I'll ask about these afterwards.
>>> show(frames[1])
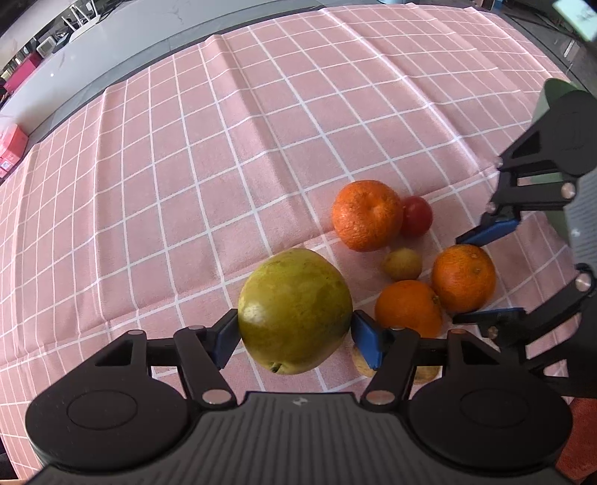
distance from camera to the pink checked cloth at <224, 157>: 219 mm
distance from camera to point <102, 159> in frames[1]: 236 mm
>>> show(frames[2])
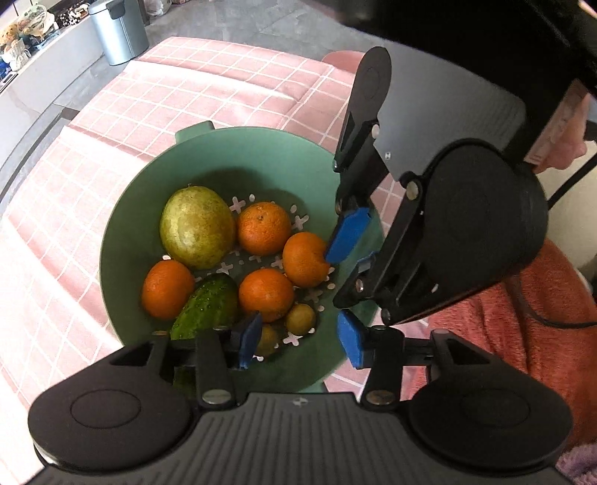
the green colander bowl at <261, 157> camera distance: 218 mm
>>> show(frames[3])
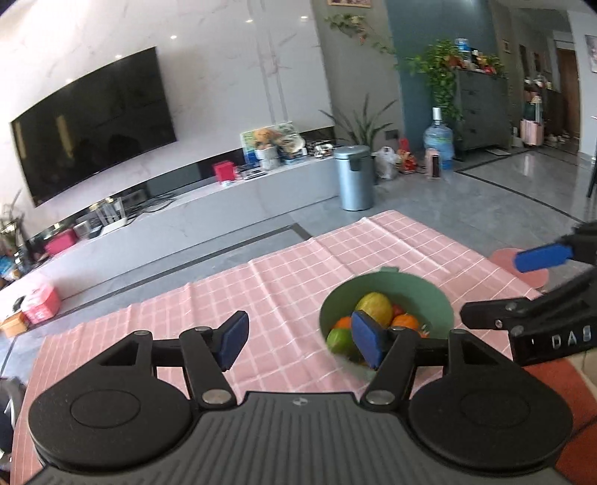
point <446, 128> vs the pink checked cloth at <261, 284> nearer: the pink checked cloth at <261, 284>
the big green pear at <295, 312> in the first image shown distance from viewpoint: 119 mm
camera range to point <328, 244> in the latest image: 693 mm
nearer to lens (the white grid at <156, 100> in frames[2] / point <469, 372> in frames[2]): point <469, 372> in frames[2]
